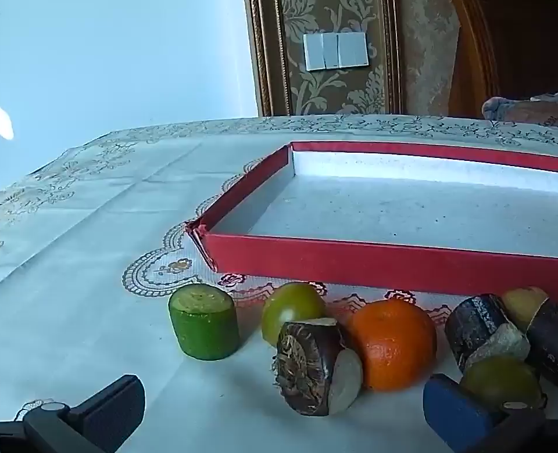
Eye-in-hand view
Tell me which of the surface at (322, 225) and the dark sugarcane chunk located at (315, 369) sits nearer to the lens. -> The dark sugarcane chunk located at (315, 369)
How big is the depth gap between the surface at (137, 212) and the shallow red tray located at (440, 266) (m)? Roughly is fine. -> Approx. 0.18m
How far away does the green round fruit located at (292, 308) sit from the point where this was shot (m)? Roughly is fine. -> Approx. 0.20m
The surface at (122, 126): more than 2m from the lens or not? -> No
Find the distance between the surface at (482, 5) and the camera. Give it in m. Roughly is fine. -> Approx. 1.09m
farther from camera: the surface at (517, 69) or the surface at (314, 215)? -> The surface at (517, 69)
